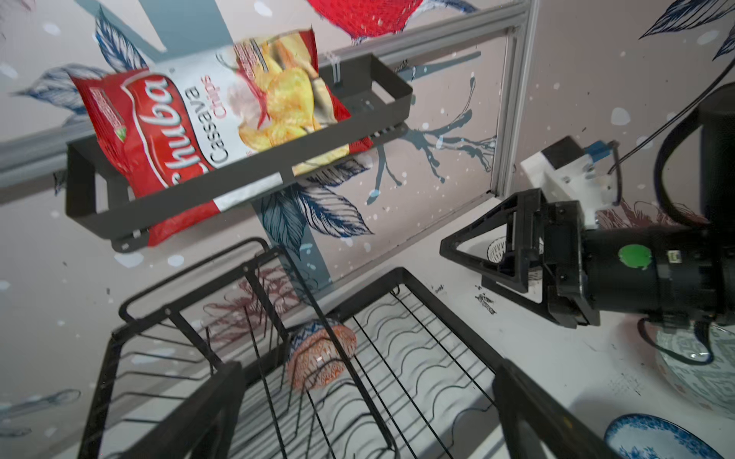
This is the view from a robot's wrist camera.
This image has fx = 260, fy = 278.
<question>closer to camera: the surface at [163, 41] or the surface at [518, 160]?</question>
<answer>The surface at [163, 41].</answer>
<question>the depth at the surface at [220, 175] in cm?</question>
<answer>27.5cm.</answer>
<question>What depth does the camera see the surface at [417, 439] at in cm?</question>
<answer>35.4cm.</answer>
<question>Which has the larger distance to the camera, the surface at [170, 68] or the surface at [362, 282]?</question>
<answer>The surface at [362, 282].</answer>
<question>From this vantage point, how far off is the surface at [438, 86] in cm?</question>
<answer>56.8cm.</answer>
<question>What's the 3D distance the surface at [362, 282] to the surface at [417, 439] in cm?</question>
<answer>30.8cm.</answer>
